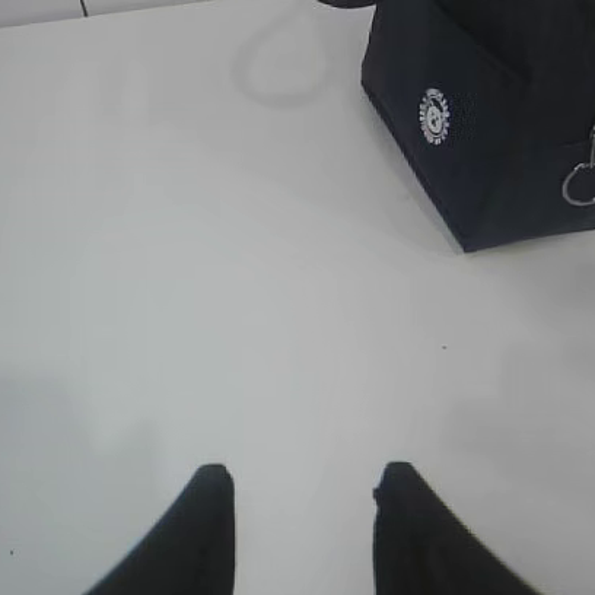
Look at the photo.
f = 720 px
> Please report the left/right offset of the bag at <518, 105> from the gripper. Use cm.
Looks like 10.6cm to the right.
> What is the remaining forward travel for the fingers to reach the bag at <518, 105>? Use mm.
I'd say 268mm.
